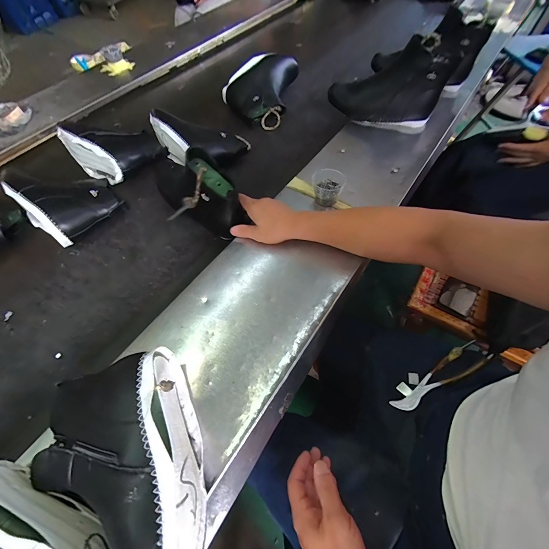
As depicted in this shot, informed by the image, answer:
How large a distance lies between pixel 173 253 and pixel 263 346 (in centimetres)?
28.1

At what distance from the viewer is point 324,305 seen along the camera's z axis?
1.465 feet

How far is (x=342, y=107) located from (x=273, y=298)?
1.842 feet

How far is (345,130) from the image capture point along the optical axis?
74.2 cm

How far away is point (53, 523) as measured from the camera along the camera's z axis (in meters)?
0.28

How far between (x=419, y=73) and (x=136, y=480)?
2.927 feet

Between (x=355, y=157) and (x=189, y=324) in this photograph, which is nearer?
(x=189, y=324)

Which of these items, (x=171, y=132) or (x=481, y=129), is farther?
(x=481, y=129)

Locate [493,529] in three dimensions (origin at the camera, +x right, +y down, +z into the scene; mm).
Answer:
(204, 237, 254)

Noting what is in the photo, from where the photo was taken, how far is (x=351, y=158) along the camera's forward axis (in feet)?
2.13

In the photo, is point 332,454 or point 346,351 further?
point 346,351

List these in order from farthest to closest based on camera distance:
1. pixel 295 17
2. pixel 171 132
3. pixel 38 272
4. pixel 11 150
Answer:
1. pixel 295 17
2. pixel 11 150
3. pixel 171 132
4. pixel 38 272

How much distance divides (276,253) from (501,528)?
420mm

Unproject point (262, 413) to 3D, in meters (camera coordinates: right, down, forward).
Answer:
(-0.017, 0.185, 0.365)

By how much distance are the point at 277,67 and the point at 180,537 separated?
3.351 feet

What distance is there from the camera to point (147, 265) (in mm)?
550

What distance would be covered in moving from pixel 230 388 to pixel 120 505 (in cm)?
16.4

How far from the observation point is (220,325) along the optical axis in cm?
43.3

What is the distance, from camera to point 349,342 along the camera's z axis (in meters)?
0.59

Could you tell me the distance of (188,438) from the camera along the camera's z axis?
33.5 cm

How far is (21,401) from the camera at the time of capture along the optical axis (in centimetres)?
42.5

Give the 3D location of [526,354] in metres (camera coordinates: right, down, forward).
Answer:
(0.566, 0.179, 0.613)

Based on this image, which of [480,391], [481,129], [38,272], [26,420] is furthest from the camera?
[481,129]
